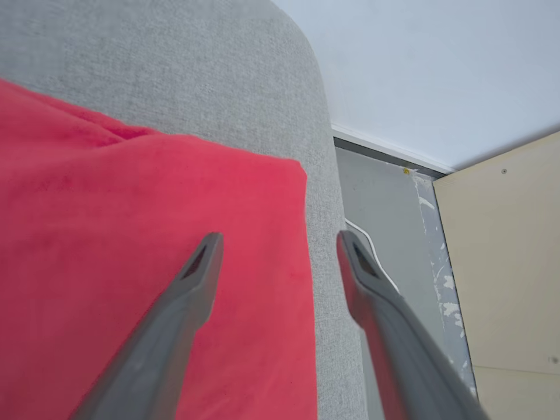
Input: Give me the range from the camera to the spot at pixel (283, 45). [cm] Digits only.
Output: 25.9
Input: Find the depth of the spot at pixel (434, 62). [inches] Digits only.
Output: 18.2
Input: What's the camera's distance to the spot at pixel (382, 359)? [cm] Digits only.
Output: 6.3
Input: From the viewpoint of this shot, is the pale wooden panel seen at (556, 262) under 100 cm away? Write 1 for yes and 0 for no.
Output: 1
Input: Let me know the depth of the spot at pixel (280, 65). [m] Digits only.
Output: 0.245
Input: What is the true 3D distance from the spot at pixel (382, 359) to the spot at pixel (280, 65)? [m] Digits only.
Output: 0.240
